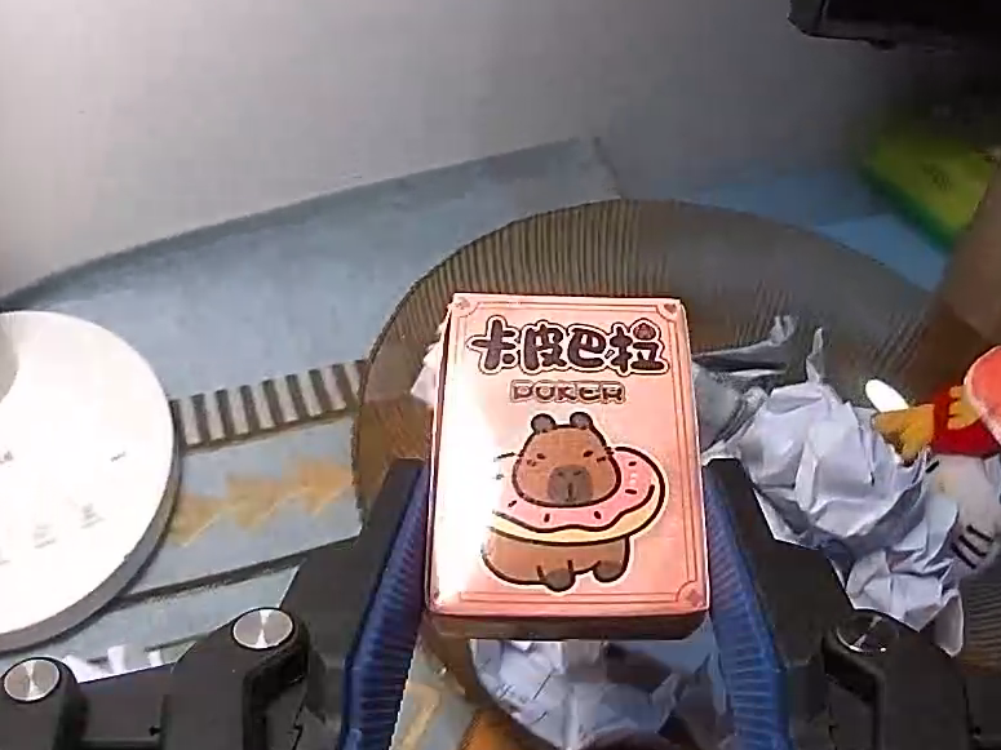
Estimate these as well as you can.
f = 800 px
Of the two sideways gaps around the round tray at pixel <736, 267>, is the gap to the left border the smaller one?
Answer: no
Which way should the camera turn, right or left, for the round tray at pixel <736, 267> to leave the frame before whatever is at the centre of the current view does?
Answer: left
